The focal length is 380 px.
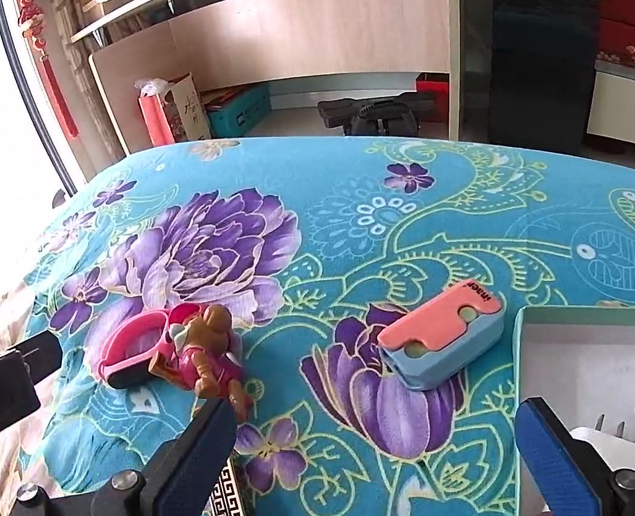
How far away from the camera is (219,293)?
0.270 m

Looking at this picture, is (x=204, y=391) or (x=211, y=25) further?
(x=211, y=25)

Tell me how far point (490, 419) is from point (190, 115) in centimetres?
146.3

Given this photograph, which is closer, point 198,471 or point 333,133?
point 198,471

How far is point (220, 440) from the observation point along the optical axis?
0.098 meters

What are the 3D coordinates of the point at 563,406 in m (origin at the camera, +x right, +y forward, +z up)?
(0.125, 0.153, -0.075)

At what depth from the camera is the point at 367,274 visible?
25.1 centimetres

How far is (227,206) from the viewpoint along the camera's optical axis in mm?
350

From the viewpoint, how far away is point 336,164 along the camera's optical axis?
357mm

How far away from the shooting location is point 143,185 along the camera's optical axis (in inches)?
17.12

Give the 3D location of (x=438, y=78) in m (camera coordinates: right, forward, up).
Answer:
(0.427, 1.267, 0.689)

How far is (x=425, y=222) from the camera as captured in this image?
27.3cm

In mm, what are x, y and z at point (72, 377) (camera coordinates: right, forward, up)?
(-193, 237, -84)

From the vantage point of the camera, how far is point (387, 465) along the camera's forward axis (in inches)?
6.26

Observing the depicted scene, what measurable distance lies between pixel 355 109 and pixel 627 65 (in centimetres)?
100.9

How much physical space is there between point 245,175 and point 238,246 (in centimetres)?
11.2

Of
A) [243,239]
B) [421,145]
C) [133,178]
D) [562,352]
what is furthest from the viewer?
[133,178]

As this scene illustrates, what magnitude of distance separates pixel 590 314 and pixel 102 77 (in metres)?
1.568

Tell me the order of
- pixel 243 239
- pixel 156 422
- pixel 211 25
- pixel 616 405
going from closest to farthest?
pixel 616 405 → pixel 156 422 → pixel 243 239 → pixel 211 25

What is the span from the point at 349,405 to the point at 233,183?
10.50 inches

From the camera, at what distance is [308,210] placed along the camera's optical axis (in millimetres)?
315

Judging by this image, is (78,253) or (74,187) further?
(74,187)

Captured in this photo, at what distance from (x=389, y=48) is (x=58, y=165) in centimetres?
141.7
